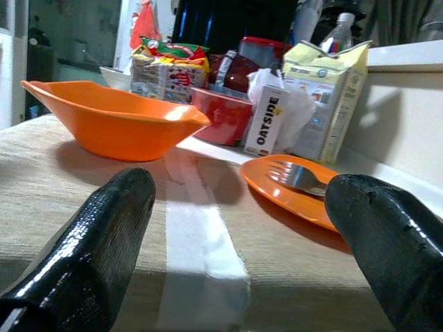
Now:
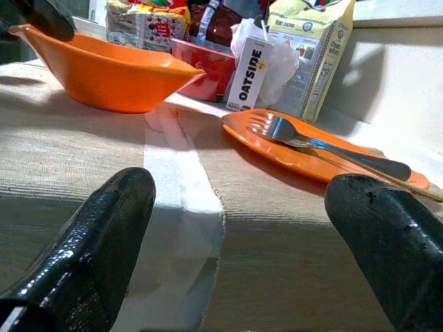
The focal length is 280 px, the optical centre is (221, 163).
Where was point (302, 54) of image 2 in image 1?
[318, 99]
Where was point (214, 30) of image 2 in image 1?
[232, 78]
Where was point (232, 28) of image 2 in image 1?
[249, 76]
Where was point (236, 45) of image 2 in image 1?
[253, 93]
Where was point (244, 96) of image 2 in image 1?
[262, 141]
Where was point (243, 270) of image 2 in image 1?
out of view
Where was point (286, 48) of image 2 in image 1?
[303, 94]
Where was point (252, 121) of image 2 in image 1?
[272, 168]
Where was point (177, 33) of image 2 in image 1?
[196, 82]
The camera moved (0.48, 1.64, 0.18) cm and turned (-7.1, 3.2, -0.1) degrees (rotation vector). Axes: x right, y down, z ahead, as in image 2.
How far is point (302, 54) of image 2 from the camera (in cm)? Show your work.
In image 1: (318, 99)
Lens distortion: small
With the camera's turn undone = (318, 99) rotated by (7.1, -3.2, 0.1) degrees = (304, 63)
Shift in y = 63 - 54 = 9 px, too small to triangulate
Depth by eye ≈ 51.2 cm
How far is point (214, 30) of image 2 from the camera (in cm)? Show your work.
In image 1: (232, 78)
Lens distortion: small
With the camera's turn undone = (232, 78) rotated by (7.1, -3.2, 0.1) degrees = (217, 38)
Shift in y = 38 - 30 = 8 px, too small to triangulate
Depth by eye ≈ 55.4 cm
